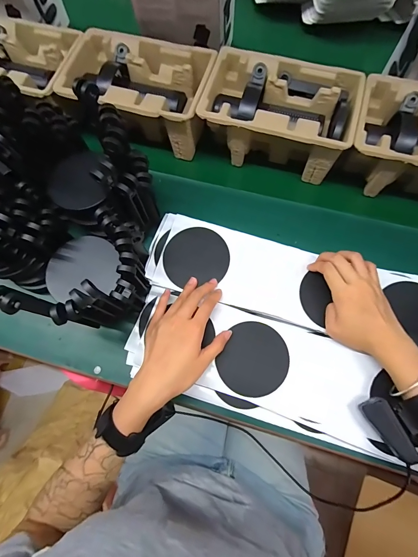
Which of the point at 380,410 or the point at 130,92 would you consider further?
the point at 130,92

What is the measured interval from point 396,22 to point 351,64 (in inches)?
3.82

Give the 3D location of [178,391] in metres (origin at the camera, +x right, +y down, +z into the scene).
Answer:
(-0.034, 0.128, 0.346)

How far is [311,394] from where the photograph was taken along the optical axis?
407 mm

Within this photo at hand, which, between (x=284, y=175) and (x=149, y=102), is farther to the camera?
(x=284, y=175)

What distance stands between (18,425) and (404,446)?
4.033ft

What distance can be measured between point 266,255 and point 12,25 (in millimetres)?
581

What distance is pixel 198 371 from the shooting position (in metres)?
0.361

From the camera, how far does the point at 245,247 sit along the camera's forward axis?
450 mm

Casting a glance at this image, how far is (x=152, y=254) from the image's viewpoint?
45.2 centimetres

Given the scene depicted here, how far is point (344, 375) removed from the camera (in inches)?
15.95

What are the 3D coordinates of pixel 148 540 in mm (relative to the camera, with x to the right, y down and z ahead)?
(-49, 211, 246)

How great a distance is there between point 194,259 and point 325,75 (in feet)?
1.141

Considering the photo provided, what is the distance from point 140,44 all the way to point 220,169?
0.759ft

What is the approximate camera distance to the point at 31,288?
47.2cm

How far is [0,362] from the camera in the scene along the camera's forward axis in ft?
3.525

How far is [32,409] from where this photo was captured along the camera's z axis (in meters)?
1.125

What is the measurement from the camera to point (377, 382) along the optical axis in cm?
38.4

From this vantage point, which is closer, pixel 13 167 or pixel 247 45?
pixel 13 167

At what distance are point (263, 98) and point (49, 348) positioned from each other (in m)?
0.510

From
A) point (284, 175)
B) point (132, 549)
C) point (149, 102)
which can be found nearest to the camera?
point (132, 549)

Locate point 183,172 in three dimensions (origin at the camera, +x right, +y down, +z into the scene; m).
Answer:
(-0.047, -0.193, 0.559)

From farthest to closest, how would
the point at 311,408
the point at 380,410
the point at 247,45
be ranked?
the point at 247,45 → the point at 311,408 → the point at 380,410
